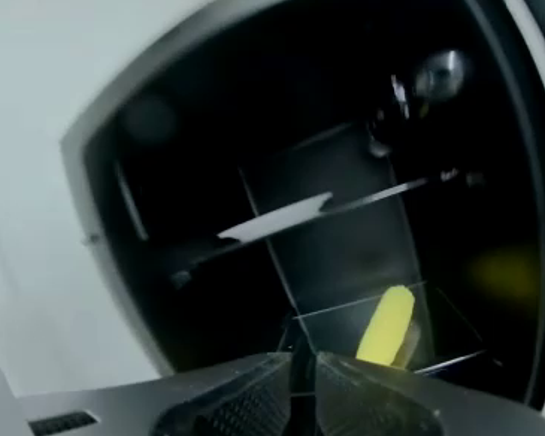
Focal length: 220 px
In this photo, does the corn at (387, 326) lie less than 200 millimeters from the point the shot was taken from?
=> Nope
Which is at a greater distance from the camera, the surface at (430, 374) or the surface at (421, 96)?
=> The surface at (430, 374)
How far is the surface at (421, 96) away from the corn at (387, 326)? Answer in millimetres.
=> 257 millimeters
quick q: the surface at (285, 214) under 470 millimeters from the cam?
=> Yep
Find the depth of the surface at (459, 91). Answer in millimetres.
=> 114 millimeters
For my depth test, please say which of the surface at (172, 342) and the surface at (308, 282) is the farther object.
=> The surface at (308, 282)
